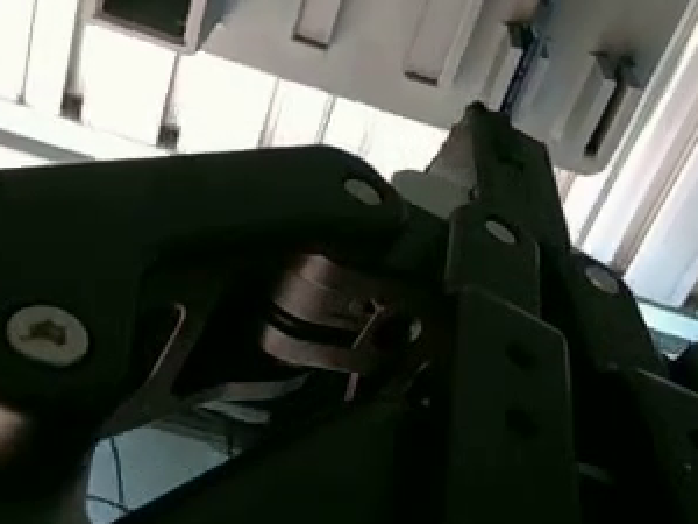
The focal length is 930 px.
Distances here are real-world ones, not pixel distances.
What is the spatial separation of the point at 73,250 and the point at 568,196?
0.314m

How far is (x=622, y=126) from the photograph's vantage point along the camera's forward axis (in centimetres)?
33.0

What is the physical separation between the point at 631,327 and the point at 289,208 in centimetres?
4.9

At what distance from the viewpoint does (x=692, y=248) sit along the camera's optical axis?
15.19 inches

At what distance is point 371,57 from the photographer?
13.69 inches

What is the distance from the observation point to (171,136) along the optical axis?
38.6 centimetres

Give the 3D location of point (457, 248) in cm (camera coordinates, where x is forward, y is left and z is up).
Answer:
(11.6, -1.4, 0.2)

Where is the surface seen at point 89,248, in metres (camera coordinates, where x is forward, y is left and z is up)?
(0.088, 0.024, 0.001)

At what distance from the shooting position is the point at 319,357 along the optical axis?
0.115m

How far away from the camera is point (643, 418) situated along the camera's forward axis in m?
0.097

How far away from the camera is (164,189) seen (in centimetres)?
10.0

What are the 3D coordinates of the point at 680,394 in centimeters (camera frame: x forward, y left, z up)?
(10.3, -3.8, -1.5)

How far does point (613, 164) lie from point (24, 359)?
1.068 ft

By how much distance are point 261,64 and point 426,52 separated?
0.212 feet

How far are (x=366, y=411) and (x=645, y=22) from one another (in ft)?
0.928

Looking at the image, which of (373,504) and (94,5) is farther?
(94,5)

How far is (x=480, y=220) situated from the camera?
0.124m

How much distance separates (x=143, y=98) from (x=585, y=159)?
0.578 ft

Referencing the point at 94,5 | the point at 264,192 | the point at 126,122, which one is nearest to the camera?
the point at 264,192

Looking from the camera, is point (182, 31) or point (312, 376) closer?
point (312, 376)

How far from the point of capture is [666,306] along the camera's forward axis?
40.3cm

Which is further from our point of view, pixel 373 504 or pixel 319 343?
pixel 319 343

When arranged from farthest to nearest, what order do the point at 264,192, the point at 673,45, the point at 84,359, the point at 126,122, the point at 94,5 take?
the point at 126,122
the point at 673,45
the point at 94,5
the point at 264,192
the point at 84,359
